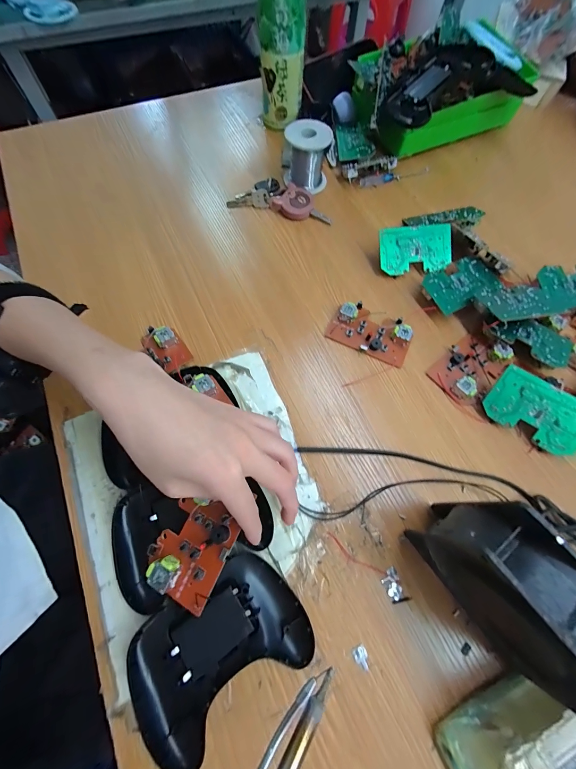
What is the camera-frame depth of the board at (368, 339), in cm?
33.8
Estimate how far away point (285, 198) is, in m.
0.411
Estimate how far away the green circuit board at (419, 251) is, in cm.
37.4
